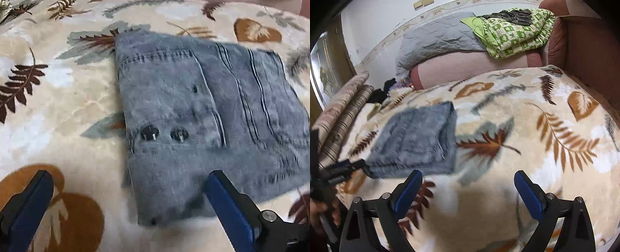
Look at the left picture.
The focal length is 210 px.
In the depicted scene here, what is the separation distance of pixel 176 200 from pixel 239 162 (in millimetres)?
62

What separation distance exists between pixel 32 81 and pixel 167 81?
19.8 cm

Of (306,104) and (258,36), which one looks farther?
(258,36)

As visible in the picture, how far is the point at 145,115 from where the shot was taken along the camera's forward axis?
0.588 ft

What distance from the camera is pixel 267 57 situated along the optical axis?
26.0 cm

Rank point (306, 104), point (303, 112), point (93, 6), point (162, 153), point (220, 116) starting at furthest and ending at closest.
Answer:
point (93, 6) > point (306, 104) > point (303, 112) > point (220, 116) > point (162, 153)

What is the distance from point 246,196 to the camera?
9.3 cm

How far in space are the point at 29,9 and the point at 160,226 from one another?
1.963 feet

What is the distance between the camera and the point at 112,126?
0.225m

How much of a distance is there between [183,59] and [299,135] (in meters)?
0.158

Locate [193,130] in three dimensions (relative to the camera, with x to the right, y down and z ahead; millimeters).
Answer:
(32, 4, 175)

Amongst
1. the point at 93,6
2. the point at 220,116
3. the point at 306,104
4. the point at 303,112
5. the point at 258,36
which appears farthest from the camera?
the point at 93,6

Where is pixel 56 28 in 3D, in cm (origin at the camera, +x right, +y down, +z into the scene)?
(-19.9, -20.0, 36.4)

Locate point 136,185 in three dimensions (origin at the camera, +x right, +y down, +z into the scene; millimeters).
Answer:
(-13, 44, 150)

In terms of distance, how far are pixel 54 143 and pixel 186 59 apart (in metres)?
0.171

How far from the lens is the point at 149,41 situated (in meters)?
0.247

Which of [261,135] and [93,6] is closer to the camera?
[261,135]

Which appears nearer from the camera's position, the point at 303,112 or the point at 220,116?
the point at 220,116

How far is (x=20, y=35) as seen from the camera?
282 mm

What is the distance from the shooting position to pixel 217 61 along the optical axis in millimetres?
235

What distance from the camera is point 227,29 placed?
1.310ft

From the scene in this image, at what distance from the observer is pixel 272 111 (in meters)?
0.208

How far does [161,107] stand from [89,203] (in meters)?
0.107
